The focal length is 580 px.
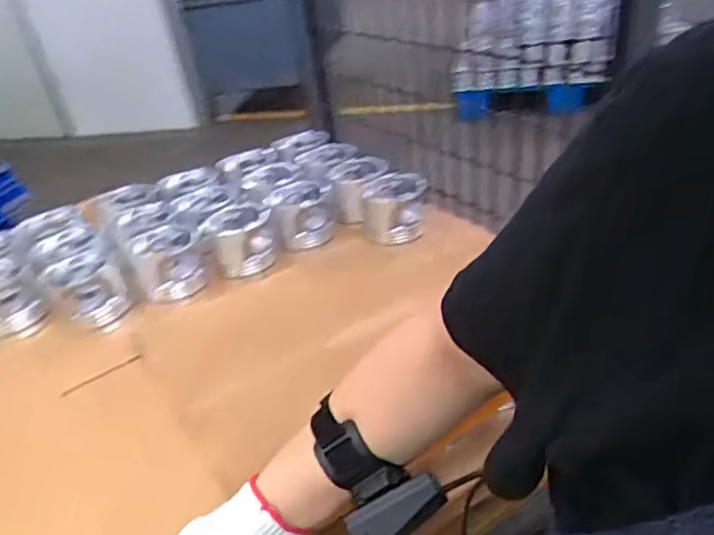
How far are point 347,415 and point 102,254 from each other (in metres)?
0.56

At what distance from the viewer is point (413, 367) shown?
1.316 ft

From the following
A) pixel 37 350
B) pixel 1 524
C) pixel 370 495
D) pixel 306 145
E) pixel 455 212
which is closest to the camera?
pixel 370 495

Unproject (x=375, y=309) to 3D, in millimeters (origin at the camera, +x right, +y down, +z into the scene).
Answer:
(26, 59, 809)

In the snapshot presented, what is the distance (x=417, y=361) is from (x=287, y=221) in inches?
20.17

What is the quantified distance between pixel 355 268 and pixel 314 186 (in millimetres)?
171

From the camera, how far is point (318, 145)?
109.1 centimetres

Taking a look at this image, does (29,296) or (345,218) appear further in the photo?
(345,218)

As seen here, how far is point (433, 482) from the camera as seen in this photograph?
0.40 m

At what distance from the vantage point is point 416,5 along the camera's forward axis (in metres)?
1.16

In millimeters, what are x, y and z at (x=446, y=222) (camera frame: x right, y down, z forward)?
(137, -69, 901)

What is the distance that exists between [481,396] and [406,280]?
468mm

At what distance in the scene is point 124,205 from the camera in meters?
0.94

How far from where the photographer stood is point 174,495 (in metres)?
0.75

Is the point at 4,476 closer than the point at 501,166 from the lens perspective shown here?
Yes

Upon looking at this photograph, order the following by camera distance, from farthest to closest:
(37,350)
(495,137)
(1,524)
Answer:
1. (495,137)
2. (37,350)
3. (1,524)

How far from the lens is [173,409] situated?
0.74 metres

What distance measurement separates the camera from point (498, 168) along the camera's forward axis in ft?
2.82

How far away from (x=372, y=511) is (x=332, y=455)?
0.05 meters

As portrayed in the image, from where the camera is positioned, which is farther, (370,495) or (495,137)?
(495,137)

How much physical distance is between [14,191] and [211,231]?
47.89 inches

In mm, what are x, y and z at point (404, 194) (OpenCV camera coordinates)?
(72, -110, 883)

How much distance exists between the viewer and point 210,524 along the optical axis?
0.42 m
